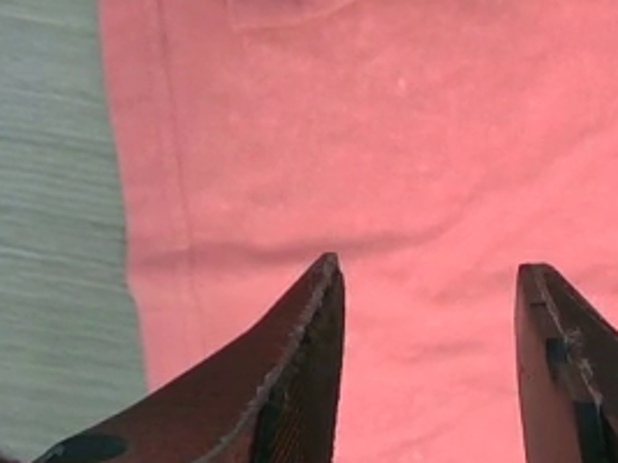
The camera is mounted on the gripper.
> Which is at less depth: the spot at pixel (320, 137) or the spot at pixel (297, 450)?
spot at pixel (297, 450)
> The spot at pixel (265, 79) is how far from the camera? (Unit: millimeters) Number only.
282
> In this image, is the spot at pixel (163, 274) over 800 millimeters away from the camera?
nope
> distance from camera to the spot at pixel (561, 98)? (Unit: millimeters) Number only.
269
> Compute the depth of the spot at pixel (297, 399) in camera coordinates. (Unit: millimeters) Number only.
97
